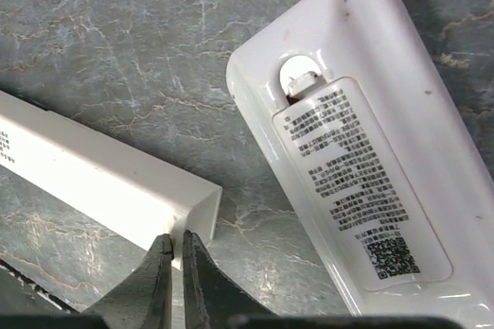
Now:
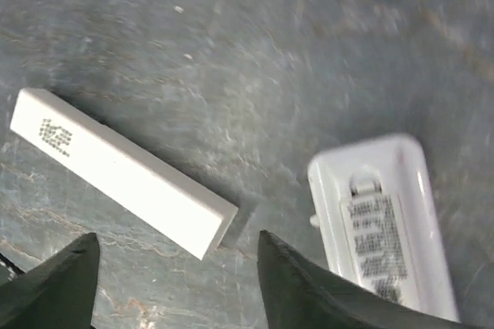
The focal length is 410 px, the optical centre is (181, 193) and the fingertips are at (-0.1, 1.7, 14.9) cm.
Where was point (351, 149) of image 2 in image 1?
[268, 29]
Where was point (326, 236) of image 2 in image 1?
[278, 177]
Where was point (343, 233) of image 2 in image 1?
[293, 168]
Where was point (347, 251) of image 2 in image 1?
[308, 195]
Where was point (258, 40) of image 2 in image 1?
out of view
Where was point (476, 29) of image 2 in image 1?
out of view
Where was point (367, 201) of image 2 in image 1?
[310, 107]
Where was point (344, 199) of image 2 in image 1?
[277, 113]
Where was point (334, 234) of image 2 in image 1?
[286, 174]
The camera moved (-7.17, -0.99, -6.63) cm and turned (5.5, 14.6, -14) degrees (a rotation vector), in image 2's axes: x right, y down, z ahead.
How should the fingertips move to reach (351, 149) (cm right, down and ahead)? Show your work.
Same point in image 1: (268, 29)
Lens distortion: small
Corrected for the turn = (268, 29) rotated by (-5.5, -14.6, 14) degrees = (192, 89)
Shift in x = 192 - 351 = -159 px
Pixels from centre = 192 - 181 = 11 px
Depth = (focal length * move right - pixels from centre * move ahead) / shift = (410 * (-7.17) - 11 * (-6.63)) / (-159) = (-2939.7 - (-72.93)) / (-159) = -2866.77 / (-159) = 18.0 cm
Right of the camera = (x - centre x) * depth / focal length = (351 - 181) * 18.0 / 410 = 7.5 cm
Down from the camera = (y - centre y) * depth / focal length = (149 - 193) * 18.0 / 410 = -1.9 cm
From the fingertips = (right, down, depth) - fingertips = (7.5, -1.9, 18.0) - (-0.1, 1.7, 14.9) = (7.6, -3.6, 3.1) cm
Between the fingers? no
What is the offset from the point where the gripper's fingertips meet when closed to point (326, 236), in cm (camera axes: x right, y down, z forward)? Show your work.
Same point in image 1: (278, 177)
Lens distortion: small
Corrected for the turn = (278, 177) rotated by (-5.5, -14.6, 14) degrees = (169, 227)
Shift in x = 169 - 326 = -157 px
Pixels from centre = 169 - 181 = -12 px
Depth = (focal length * move right - pixels from centre * move ahead) / shift = (410 * (-7.17) - (-12) * (-6.63)) / (-157) = (-2939.7 - 79.56) / (-157) = -3019.26 / (-157) = 19.2 cm
Right of the camera = (x - centre x) * depth / focal length = (326 - 181) * 19.2 / 410 = 6.8 cm
Down from the camera = (y - centre y) * depth / focal length = (236 - 193) * 19.2 / 410 = 2.0 cm
From the fingertips = (right, down, depth) - fingertips = (6.8, 2.0, 19.2) - (-0.1, 1.7, 14.9) = (6.9, 0.3, 4.3) cm
Between the fingers? no
